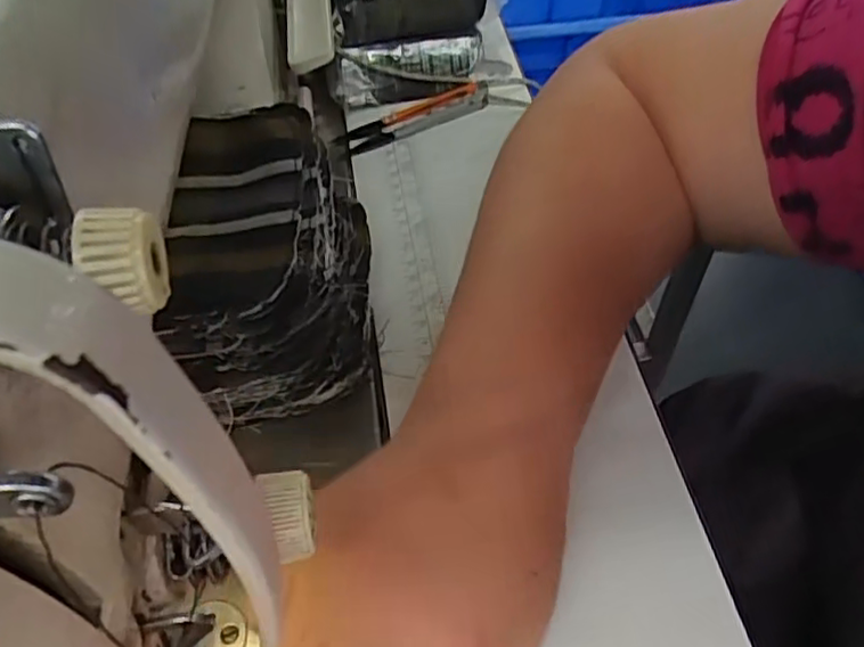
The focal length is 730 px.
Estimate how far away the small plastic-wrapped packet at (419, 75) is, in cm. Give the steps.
Endpoints: (340, 80), (481, 62)
True size ≈ 8.9 cm
Size in pixels = √((481 - 340)² + (80 - 62)²) = 142 px
Distance from the camera = focal length · true size / size in pixels = 730 · 8.9 / 142 = 45.8 cm
